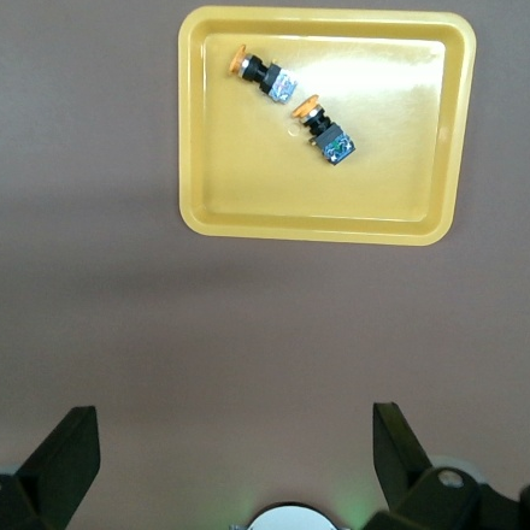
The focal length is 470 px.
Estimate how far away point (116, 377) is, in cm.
67.0
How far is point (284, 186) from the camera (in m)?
0.589
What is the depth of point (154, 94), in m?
0.571
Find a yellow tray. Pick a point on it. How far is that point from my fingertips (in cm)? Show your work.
Where the fingertips would meet: at (235, 412), depth ≈ 16.4 cm
Yellow tray: at (390, 72), depth ≈ 54.9 cm
Ahead = object depth − fingertip depth = 54.9 − 16.4 = 38.5 cm
Right of the fingertips ≈ 15.8 cm
Down from the fingertips ≈ -26.1 cm
Total distance = √(ahead² + right² + down²) = √(38.5² + 15.8² + (-26.1)²) = 49.1 cm
